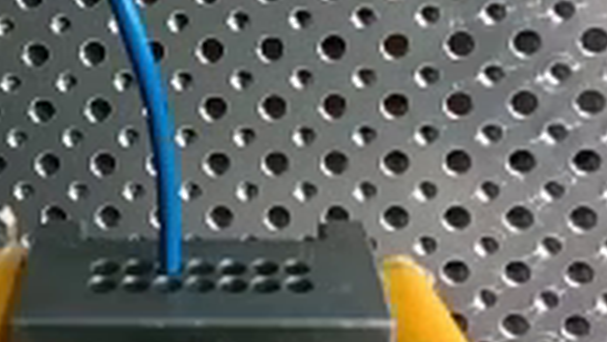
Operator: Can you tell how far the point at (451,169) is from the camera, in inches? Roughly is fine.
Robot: The depth is 14 in.
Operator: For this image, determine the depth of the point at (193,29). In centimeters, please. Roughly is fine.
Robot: Approximately 34 cm.
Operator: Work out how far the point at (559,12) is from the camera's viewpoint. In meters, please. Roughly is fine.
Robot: It's roughly 0.34 m from the lens.
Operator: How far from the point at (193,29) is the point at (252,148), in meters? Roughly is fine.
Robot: About 0.05 m.
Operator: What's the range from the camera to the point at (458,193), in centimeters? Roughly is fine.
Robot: Around 36 cm.
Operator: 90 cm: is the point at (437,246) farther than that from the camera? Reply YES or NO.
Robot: NO.
